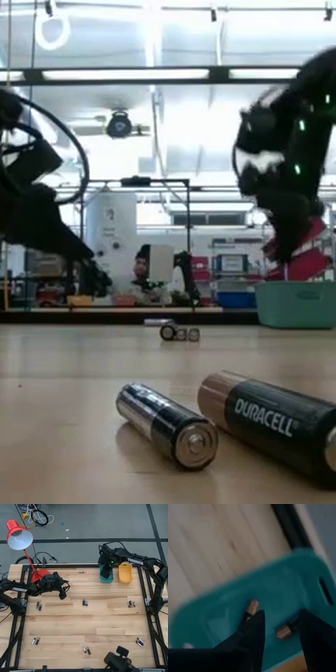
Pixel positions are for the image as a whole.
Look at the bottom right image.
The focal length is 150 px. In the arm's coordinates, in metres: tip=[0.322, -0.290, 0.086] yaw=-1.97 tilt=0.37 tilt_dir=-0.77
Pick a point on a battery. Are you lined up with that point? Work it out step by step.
Battery: pixel (283, 632)
Spot straight below the gripper: (263, 602)
Error right in the image ≈ 0.026 m
Error up in the image ≈ -0.039 m
Image right, in the arm's axes = (cos(yaw), sin(yaw)) = (cos(-1.97), sin(-1.97)) = (-0.389, -0.921)
Image up, in the arm's axes = (-sin(yaw), cos(yaw)) = (0.921, -0.389)
Move = error right × image right + error up × image up = 0.026 × (-0.389, -0.921) + (-0.039) × (0.921, -0.389) = (-0.046, -0.009) m
Goal = tip + move = (0.322, -0.290) + (-0.046, -0.009) = (0.276, -0.299) m
Length of the move = √((-0.046)² + (-0.009)²) = 0.047 m
Lined up (within 0.02 m)? 0.047 ≥ 0.02, so no
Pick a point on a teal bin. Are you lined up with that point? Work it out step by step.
Teal bin: pixel (268, 606)
Spot straight below the gripper: (263, 602)
Error right in the image ≈ 0.006 m
Error up in the image ≈ -0.007 m
Image right, in the arm's axes = (cos(yaw), sin(yaw)) = (cos(-1.97), sin(-1.97)) = (-0.389, -0.921)
Image up, in the arm's axes = (-sin(yaw), cos(yaw)) = (0.921, -0.389)
Move = error right × image right + error up × image up = 0.006 × (-0.389, -0.921) + (-0.007) × (0.921, -0.389) = (-0.009, -0.003) m
Goal = tip + move = (0.322, -0.290) + (-0.009, -0.003) = (0.313, -0.293) m
Length of the move = √((-0.009)² + (-0.003)²) = 0.009 m
Lined up (within 0.02 m)? 0.009 < 0.02, so yes
